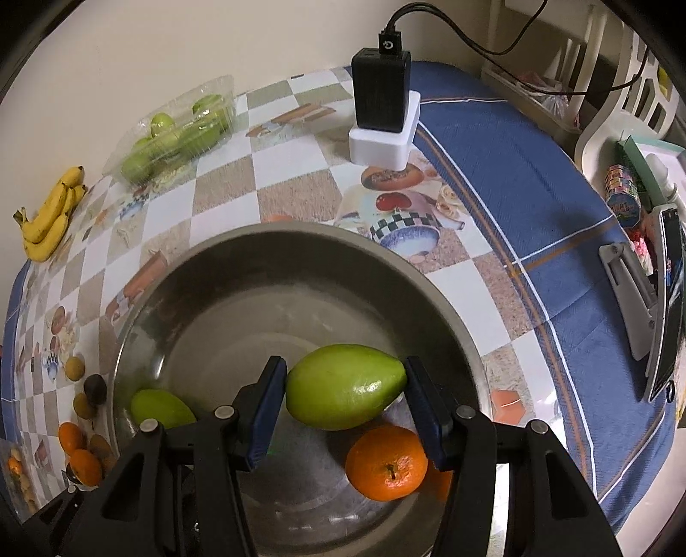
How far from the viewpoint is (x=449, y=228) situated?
175 mm

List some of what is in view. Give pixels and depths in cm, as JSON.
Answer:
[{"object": "orange", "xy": [386, 462], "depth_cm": 9.7}, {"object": "green fruit", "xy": [345, 385], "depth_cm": 10.2}]

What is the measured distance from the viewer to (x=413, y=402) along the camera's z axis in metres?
0.099

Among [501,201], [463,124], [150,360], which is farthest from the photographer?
[463,124]

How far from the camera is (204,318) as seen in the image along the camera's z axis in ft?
0.544

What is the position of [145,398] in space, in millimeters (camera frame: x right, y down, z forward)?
(-124, 66, 122)

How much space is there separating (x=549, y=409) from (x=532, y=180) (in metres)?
0.205

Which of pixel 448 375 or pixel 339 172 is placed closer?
pixel 448 375

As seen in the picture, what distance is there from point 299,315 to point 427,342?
3.07 inches

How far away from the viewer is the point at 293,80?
11.64 inches

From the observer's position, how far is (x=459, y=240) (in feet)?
0.559

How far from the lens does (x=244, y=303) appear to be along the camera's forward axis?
16.7 cm

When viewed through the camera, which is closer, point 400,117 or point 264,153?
point 400,117

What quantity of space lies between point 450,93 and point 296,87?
0.217 metres

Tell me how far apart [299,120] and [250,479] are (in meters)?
0.335

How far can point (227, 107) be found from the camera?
0.221m

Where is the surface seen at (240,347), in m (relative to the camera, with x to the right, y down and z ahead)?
(-0.065, 0.034, 0.158)

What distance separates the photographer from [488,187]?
18.7 cm
